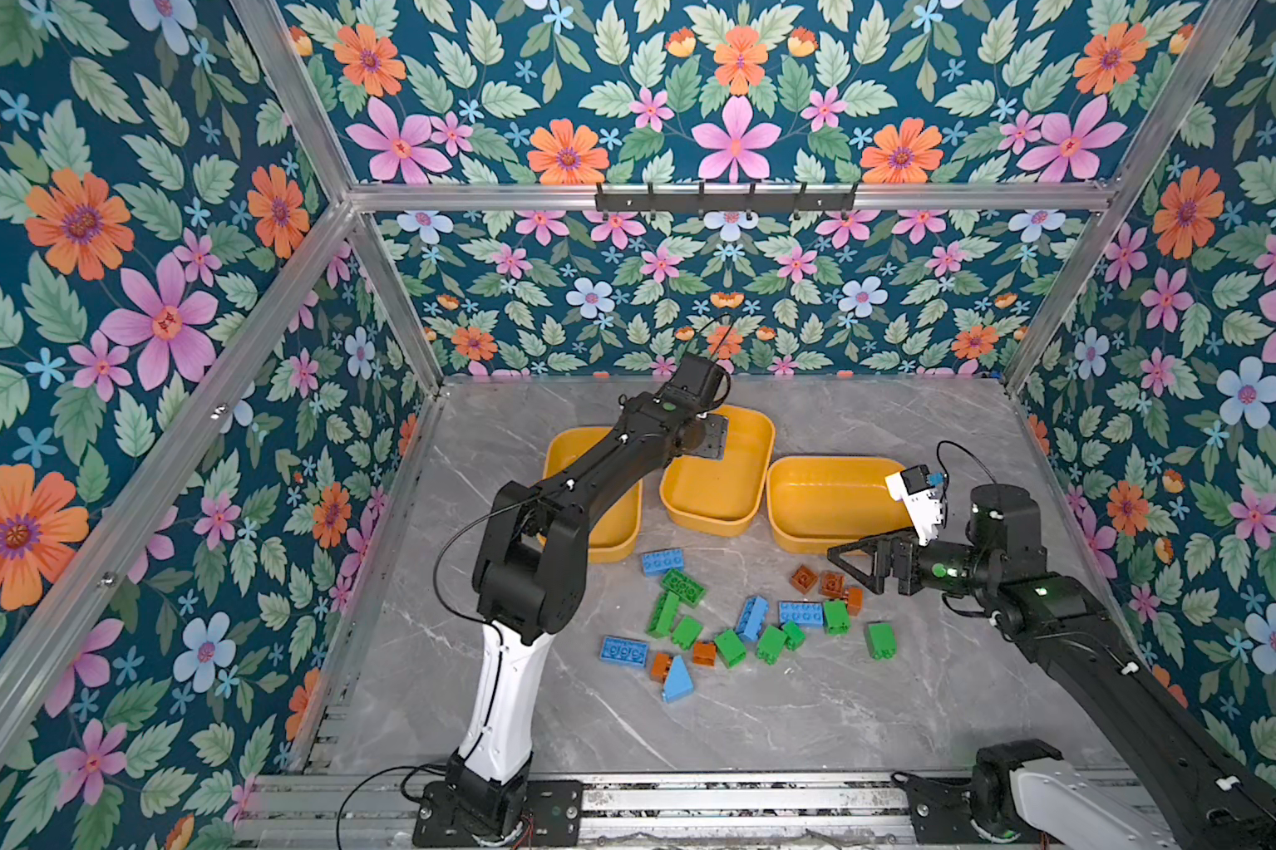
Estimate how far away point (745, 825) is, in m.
0.743
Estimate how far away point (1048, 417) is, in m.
1.155
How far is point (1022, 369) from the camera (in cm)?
121.0
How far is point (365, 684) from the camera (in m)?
0.861
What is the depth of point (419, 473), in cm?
110.2
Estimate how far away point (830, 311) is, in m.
1.145
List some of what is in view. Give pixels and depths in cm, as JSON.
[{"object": "blue lego brick", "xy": [658, 562], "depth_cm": 95.6}, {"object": "aluminium front rail", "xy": [753, 837], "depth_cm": 73.8}, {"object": "blue lego brick", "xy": [751, 617], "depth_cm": 88.1}, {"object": "blue sloped lego brick", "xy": [677, 685], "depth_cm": 83.0}, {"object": "brown lego brick", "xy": [705, 652], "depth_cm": 87.5}, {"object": "green lego small brick", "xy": [771, 639], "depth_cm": 86.9}]
